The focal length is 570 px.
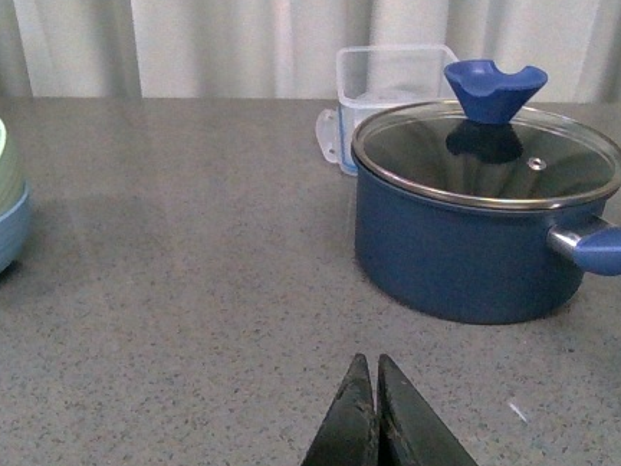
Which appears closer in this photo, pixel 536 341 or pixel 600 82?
pixel 536 341

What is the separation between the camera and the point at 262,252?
1.388 ft

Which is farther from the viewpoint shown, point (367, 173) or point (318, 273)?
point (318, 273)

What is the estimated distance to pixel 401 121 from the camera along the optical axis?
0.40 metres

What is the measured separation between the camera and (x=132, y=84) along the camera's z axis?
771 millimetres

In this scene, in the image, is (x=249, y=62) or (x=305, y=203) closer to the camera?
(x=305, y=203)

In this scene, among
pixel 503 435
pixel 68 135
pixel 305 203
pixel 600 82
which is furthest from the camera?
pixel 600 82

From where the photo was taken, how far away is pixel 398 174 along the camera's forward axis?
0.33 m

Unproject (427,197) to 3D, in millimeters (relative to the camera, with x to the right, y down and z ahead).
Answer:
(64, -19, 312)

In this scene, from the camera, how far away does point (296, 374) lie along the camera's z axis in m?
0.31

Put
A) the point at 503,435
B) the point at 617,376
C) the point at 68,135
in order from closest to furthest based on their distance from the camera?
the point at 503,435 < the point at 617,376 < the point at 68,135

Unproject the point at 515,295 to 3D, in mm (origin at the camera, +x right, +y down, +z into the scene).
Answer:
(120, 37, 333)

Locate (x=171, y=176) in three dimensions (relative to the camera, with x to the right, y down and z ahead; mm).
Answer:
(-131, -54, 543)

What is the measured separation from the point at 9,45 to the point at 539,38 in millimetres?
671

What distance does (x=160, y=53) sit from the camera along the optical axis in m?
0.73

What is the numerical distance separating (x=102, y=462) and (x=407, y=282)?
0.20 meters

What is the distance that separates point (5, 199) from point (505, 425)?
1.051 feet

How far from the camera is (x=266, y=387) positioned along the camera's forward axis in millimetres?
304

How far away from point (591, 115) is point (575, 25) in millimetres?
110

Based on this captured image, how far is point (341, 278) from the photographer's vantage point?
392 mm

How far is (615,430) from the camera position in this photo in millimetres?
279

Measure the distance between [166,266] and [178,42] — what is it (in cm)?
41.5

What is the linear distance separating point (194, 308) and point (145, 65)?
1.554 ft
